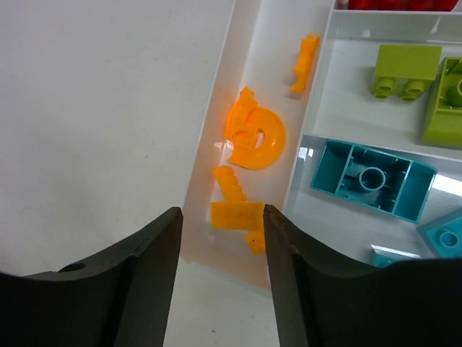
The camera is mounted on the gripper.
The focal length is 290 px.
Prompt: On which side, left or right, of the fingers is the teal brick at (372, 179)?
Response: Right, I think.

Prompt: Would a 1.6 in advance of the TCP along its approach vector fall short of the teal brick at (372, 179)?
Response: No.

